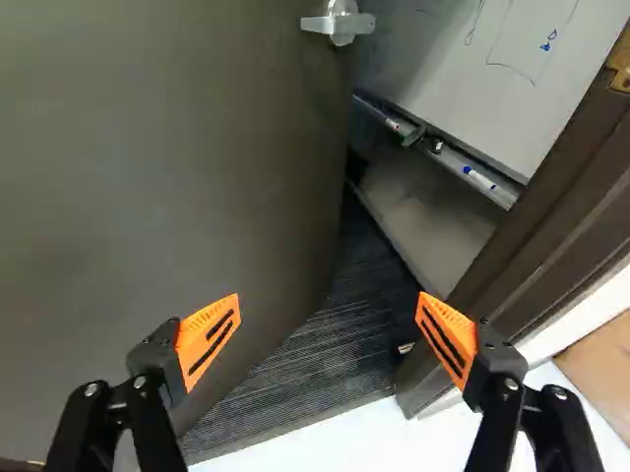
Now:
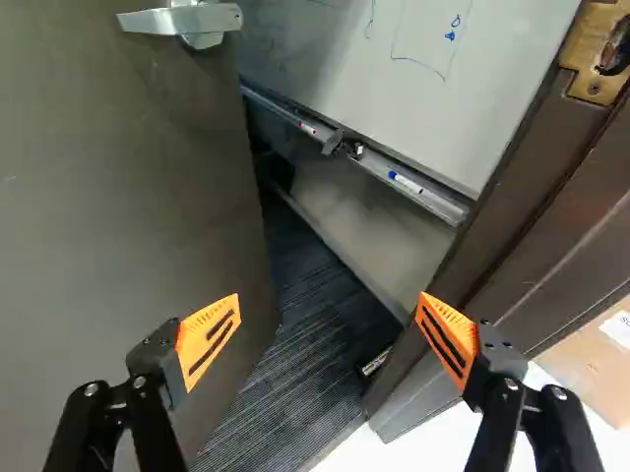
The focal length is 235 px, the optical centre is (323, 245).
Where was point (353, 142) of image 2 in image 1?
[433, 138]
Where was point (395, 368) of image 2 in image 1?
hidden
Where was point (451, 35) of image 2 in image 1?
[546, 47]
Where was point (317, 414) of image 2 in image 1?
[350, 374]
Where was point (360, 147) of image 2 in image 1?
[439, 143]
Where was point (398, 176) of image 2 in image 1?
[472, 171]
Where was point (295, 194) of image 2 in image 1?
[365, 188]
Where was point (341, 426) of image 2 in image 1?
[369, 390]
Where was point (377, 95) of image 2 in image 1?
[466, 96]
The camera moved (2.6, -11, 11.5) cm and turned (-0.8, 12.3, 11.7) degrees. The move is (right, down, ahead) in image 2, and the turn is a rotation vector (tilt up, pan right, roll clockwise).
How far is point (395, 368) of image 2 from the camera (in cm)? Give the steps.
Same point in image 1: hidden, so can't triangulate
Depth ≈ 50.6 cm
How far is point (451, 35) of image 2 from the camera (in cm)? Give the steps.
Same point in image 1: (546, 47)
Lens distortion: too large to triangulate
Depth ≈ 45.1 cm
